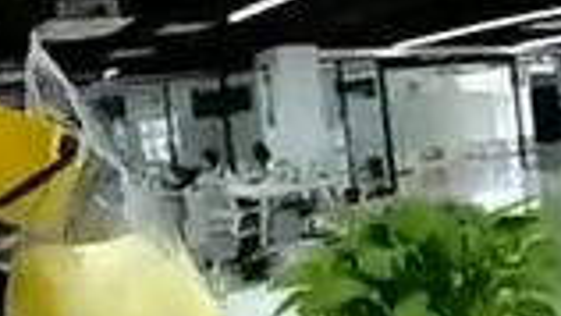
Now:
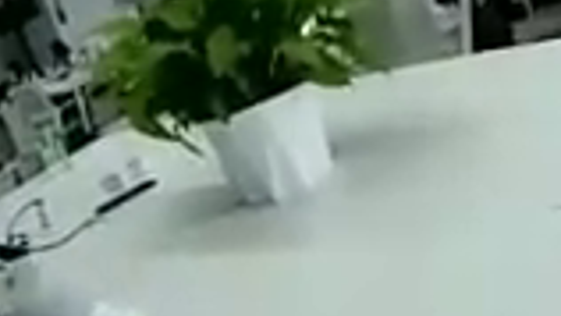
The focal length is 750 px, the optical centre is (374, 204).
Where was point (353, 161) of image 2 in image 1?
out of view
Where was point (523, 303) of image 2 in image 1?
out of view
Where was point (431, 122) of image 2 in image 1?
out of view
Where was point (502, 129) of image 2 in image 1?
out of view
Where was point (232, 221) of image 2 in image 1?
out of view
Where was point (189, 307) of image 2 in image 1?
out of view
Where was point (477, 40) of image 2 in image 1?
out of view
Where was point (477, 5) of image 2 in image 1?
out of view
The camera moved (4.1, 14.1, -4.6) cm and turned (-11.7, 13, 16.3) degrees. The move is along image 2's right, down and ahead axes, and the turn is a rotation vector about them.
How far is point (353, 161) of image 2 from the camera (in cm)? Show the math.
In image 1: out of view, so can't triangulate
Depth by eye ≈ 99.1 cm
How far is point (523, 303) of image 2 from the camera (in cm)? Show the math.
In image 1: out of view, so can't triangulate
Depth by eye ≈ 53.7 cm
